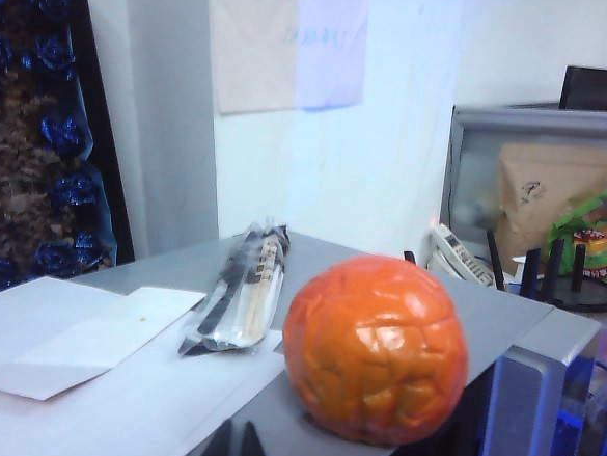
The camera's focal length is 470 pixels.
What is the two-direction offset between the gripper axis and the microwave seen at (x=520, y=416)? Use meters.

0.146 to the right; 0.145 down

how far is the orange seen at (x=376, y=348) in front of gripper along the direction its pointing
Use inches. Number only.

2.5

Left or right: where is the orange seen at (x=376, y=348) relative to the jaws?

right

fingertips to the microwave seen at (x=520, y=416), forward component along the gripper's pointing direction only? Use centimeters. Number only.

13.0

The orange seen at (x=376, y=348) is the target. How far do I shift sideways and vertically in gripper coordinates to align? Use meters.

0.041 to the right; 0.036 down

